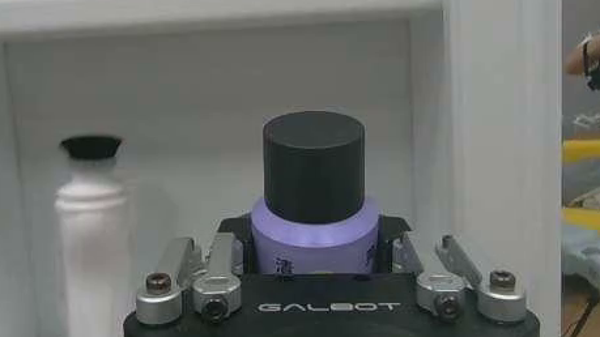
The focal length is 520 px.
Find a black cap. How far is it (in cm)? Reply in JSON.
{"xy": [84, 146], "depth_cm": 28.7}
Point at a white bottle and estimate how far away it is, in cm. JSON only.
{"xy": [93, 212], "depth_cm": 28.2}
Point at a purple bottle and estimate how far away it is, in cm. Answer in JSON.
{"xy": [314, 218], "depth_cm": 16.6}
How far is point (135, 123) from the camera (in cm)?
35.3
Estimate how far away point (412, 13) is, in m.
0.26
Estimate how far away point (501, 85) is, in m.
0.24
